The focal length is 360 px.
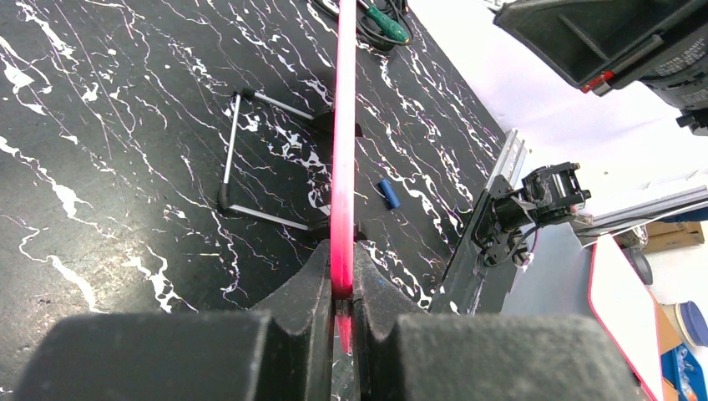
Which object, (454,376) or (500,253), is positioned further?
(500,253)

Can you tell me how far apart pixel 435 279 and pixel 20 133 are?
0.466 meters

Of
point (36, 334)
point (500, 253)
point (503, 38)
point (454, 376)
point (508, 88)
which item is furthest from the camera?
point (508, 88)

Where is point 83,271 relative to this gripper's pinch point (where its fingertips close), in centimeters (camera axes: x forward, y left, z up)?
(12.1, 19.8, -3.3)

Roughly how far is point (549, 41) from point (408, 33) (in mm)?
522

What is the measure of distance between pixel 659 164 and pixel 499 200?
39.7 centimetres

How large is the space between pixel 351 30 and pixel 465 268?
0.485m

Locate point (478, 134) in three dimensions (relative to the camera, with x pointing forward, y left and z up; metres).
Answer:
(0.734, -0.268, 0.143)

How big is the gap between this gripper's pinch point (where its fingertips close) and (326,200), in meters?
0.289

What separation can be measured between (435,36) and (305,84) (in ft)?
1.450

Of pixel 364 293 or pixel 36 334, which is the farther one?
pixel 36 334

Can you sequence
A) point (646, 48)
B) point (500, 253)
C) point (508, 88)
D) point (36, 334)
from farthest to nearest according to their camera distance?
1. point (508, 88)
2. point (500, 253)
3. point (36, 334)
4. point (646, 48)

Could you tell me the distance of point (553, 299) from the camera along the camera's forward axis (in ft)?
2.214

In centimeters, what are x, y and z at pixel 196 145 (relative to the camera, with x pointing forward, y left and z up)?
(36.0, 15.1, 5.8)

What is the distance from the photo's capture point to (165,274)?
303 mm

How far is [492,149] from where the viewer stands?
74.6 cm

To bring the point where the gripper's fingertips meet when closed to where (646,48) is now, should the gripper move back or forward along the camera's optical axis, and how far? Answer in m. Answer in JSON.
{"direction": "forward", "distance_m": 0.073}

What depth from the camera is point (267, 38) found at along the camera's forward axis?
0.473 meters

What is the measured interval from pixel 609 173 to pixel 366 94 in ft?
1.975

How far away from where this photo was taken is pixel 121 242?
0.292 m

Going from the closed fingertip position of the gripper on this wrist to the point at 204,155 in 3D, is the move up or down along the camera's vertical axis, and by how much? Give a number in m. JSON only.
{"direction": "up", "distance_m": 0.066}

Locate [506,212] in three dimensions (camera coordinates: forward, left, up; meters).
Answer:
(0.606, -0.268, -0.014)

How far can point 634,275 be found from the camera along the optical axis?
3.017ft

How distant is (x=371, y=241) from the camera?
1.492ft

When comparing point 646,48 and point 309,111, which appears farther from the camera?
point 309,111

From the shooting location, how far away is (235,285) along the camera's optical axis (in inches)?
13.20

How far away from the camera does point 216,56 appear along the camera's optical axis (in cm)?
41.4
